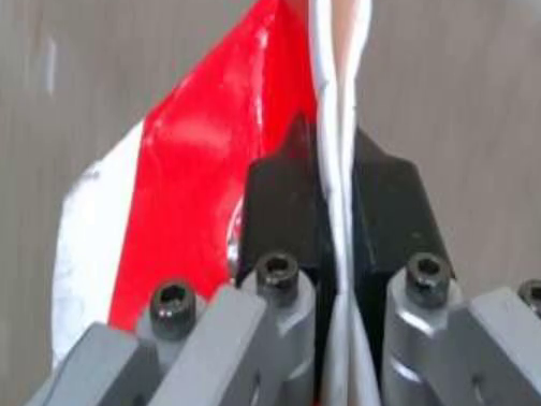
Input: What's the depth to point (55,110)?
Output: Around 201 millimeters
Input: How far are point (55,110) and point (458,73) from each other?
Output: Around 202 millimeters
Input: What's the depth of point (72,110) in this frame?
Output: Around 203 millimeters
